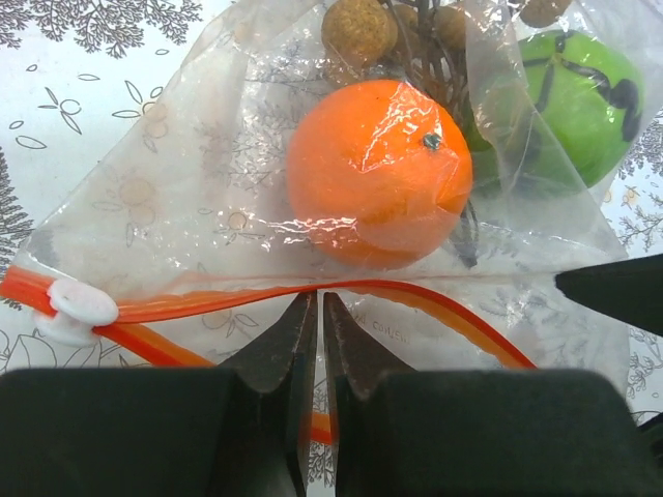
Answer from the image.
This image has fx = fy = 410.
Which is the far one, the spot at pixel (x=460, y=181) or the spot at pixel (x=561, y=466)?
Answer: spot at pixel (x=460, y=181)
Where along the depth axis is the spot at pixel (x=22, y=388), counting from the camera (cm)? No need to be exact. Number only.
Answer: 3
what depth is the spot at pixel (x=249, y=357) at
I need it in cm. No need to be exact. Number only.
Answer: 9
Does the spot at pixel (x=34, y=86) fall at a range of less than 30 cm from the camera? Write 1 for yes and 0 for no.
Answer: 1
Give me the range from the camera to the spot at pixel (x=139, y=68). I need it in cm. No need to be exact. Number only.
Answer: 17
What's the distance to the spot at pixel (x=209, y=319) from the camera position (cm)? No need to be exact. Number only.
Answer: 17
